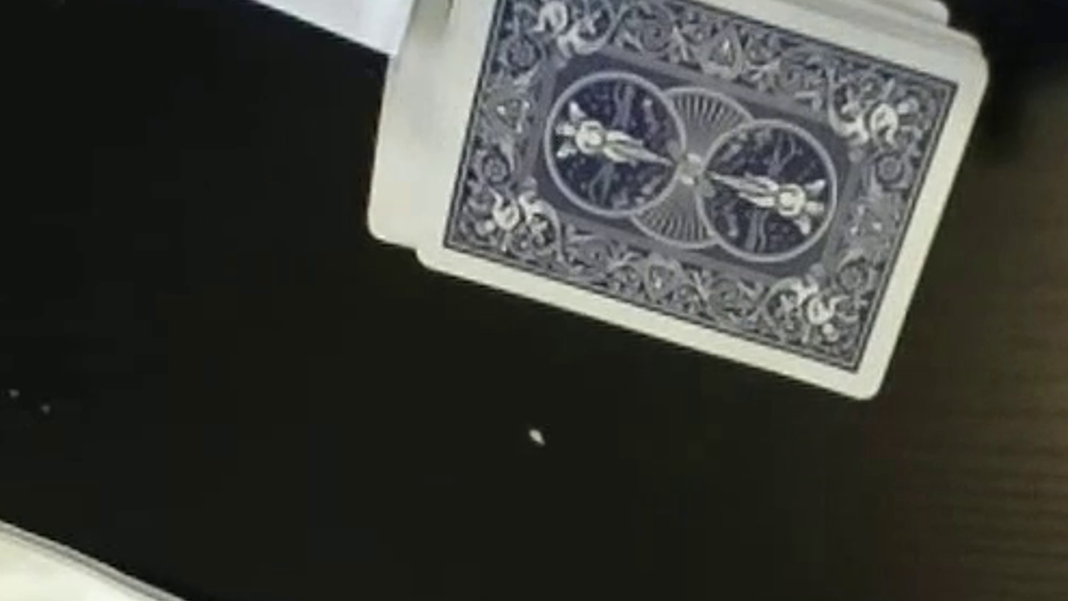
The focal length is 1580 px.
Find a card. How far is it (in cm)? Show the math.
Position in the image: (692, 178)
Edges: (463, 83), (935, 224)
Apparent size = √((935 − 463)² + (224 − 83)²) = 493 px
Real size ≈ 8.7 cm
Distance from the camera = focal length × real size / apparent size = 1580 × 8.7 / 493 = 27.9 cm
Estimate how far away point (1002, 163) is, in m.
0.279
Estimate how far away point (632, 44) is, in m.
0.275
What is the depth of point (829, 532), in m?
0.309
